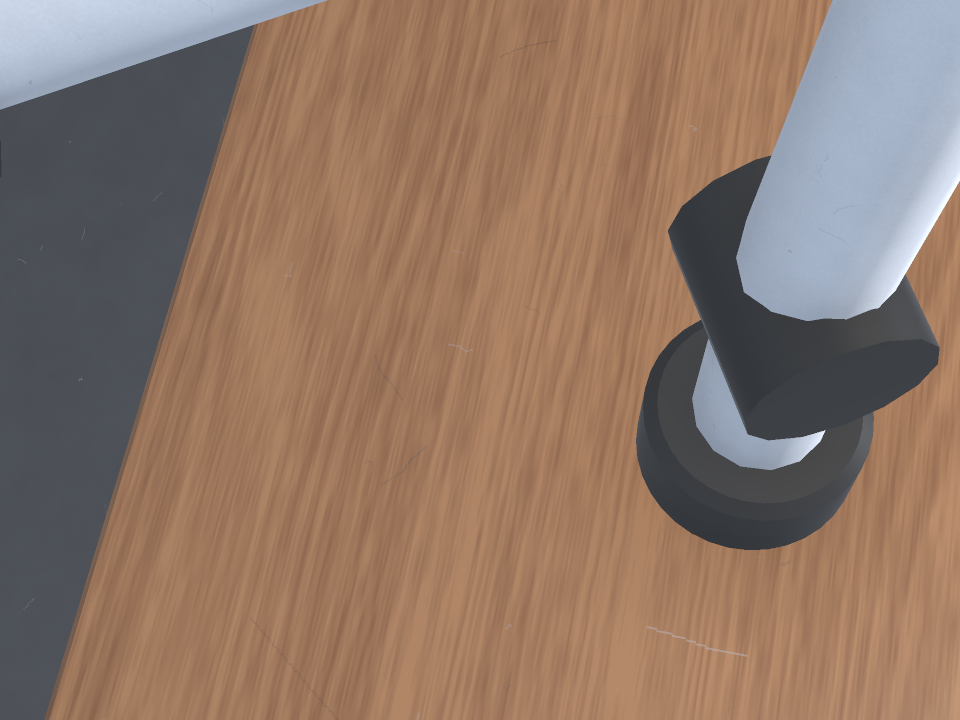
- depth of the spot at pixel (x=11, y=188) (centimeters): 160.9
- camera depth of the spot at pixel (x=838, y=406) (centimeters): 45.6
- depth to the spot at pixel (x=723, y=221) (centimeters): 44.5
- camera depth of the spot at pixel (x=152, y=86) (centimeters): 165.6
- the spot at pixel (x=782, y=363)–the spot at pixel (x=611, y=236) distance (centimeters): 16.9
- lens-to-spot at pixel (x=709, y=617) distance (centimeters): 53.4
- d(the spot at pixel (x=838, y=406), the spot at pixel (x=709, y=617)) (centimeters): 10.5
